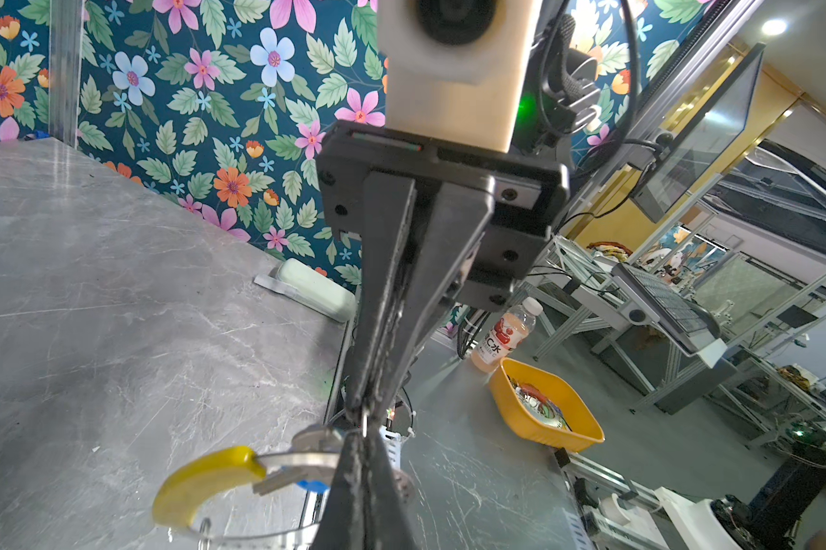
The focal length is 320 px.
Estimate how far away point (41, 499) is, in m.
0.285
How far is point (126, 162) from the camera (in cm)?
73.1
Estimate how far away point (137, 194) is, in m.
0.655
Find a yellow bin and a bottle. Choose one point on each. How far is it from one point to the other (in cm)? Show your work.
Yellow bin: at (586, 433), depth ≈ 70.6 cm
Bottle: at (516, 324), depth ≈ 71.0 cm
Offset in the image plane ≈ 27.2 cm
Depth offset = 71.0 - 70.6 = 0.4 cm
Distance = √(offset in the image plane² + depth offset²) = √(27.2² + 0.4²) = 27.2 cm
